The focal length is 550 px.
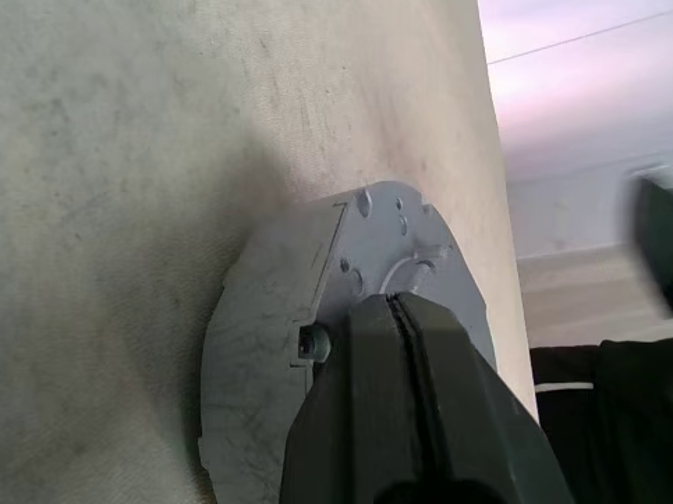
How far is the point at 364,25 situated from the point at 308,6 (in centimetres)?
5.3

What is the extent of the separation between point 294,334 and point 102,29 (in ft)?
0.20

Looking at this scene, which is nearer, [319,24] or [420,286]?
[420,286]

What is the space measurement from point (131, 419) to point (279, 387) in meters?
0.03

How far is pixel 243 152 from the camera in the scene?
0.422ft

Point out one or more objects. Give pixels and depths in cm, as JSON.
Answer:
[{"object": "motor housing", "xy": [252, 390], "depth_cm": 9.2}]

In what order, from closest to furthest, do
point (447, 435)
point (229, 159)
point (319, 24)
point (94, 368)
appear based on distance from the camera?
point (447, 435)
point (94, 368)
point (229, 159)
point (319, 24)

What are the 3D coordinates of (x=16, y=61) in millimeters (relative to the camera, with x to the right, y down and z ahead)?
(-46, -27, 78)

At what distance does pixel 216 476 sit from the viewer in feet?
0.31

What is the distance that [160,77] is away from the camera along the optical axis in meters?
0.11

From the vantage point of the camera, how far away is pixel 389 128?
232 millimetres

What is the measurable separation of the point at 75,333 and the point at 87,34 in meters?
0.05

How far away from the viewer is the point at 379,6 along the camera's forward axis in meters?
0.25

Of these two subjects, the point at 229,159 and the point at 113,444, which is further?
the point at 229,159

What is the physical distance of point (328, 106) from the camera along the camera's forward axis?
178 millimetres

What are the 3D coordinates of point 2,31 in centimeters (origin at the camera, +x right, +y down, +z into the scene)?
(-4.7, -3.1, 7.6)

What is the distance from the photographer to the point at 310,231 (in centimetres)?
10.6

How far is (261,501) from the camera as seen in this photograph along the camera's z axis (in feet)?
0.31
